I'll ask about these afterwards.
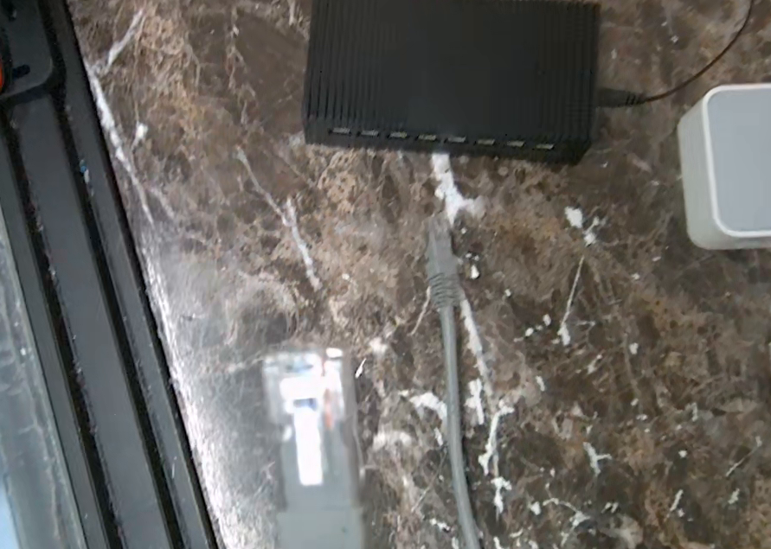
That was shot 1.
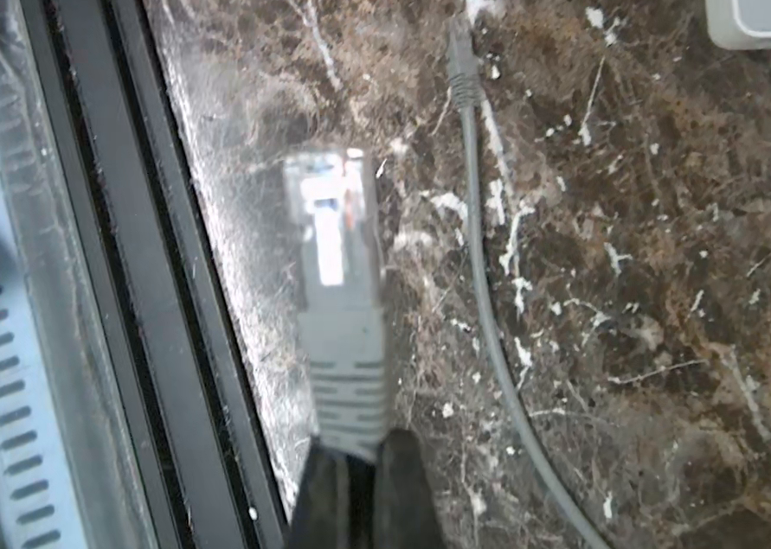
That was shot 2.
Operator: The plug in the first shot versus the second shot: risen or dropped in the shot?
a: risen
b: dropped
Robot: b
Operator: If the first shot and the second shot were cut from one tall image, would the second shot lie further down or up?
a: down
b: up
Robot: a
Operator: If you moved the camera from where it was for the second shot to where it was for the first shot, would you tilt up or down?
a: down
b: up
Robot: b
